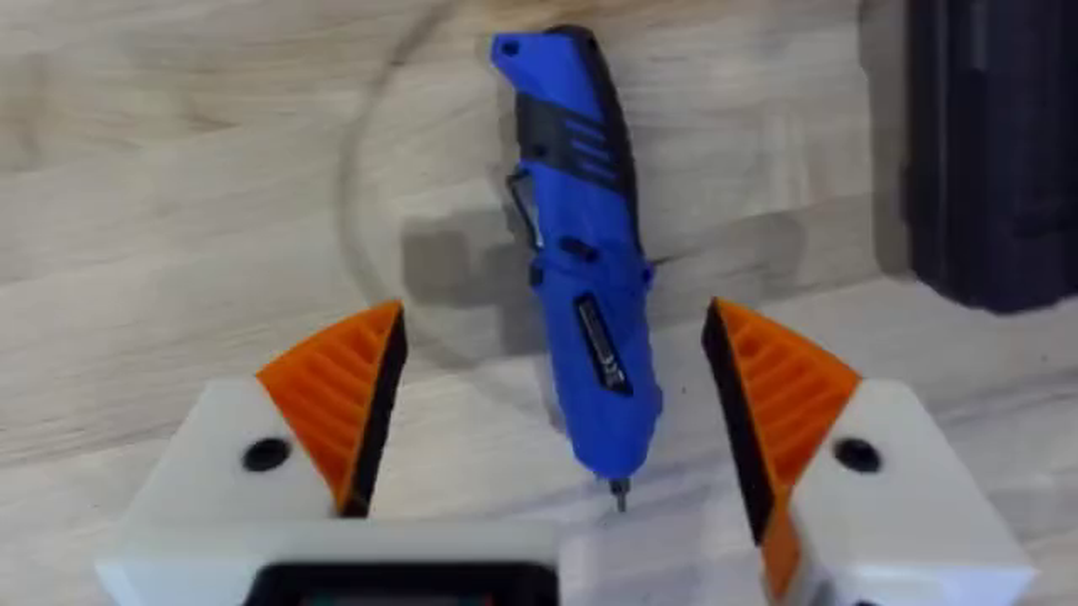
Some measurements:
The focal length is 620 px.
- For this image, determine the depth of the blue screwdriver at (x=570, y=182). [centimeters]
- 25.6 centimeters or so.
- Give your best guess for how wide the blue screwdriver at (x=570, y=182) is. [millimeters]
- Around 52 millimeters, I'd say.
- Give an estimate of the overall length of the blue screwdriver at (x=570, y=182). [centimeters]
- Around 22.8 centimeters long.
